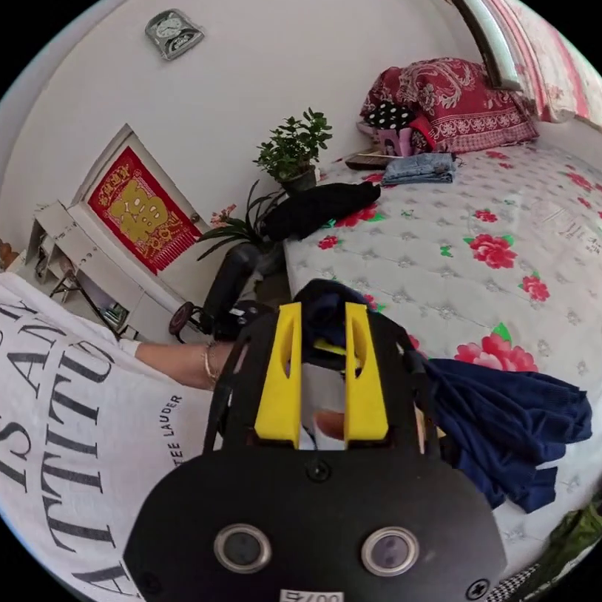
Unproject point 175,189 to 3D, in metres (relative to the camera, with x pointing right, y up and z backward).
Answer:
(-1.201, 1.063, -1.622)

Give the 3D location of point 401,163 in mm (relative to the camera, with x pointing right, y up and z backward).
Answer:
(552, 773, -931)

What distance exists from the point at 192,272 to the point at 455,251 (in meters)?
2.509

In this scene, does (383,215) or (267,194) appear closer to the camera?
(383,215)

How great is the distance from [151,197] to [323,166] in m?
1.662

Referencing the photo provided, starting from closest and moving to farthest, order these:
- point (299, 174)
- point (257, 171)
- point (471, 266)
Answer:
point (471, 266) → point (299, 174) → point (257, 171)

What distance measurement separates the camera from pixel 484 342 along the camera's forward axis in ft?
1.105

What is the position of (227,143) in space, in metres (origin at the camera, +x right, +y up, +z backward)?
(-0.573, 1.200, -1.276)

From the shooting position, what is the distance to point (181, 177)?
54.28 inches

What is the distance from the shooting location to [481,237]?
50.2 centimetres

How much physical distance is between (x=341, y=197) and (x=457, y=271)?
2.020 feet

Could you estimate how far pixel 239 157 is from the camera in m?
1.365

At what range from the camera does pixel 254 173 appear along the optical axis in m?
1.458

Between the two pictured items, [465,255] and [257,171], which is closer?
[465,255]

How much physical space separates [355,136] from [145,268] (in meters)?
2.592

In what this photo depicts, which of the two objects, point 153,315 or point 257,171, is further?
point 153,315

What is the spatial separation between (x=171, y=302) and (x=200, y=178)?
5.307ft

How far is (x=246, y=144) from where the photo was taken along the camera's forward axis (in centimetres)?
130.5

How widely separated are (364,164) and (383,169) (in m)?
0.142

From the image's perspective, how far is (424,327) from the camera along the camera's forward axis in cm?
43.1

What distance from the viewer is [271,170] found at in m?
1.057

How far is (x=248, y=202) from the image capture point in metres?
1.506

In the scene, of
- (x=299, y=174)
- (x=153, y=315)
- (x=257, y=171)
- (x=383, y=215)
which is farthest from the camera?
(x=153, y=315)
